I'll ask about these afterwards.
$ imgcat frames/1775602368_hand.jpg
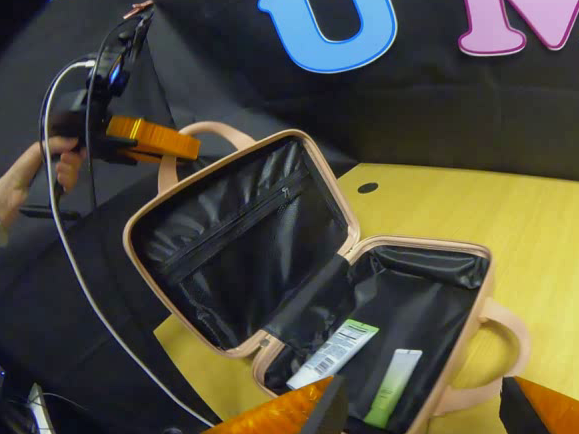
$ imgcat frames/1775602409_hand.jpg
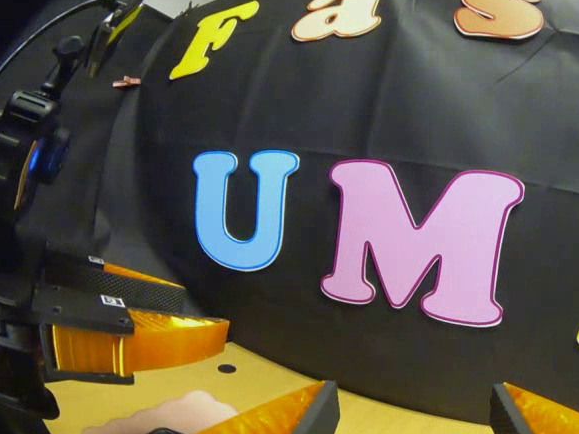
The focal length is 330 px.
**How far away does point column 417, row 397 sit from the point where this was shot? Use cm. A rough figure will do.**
57 cm

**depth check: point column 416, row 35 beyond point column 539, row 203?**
yes

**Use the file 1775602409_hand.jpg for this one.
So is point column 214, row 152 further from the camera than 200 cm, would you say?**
no

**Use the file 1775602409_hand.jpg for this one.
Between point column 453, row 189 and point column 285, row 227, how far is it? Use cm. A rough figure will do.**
38 cm

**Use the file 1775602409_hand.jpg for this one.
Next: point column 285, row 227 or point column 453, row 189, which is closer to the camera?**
point column 453, row 189

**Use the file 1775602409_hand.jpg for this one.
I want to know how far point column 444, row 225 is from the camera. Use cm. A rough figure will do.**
51 cm

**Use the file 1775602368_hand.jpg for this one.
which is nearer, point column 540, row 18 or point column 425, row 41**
point column 540, row 18

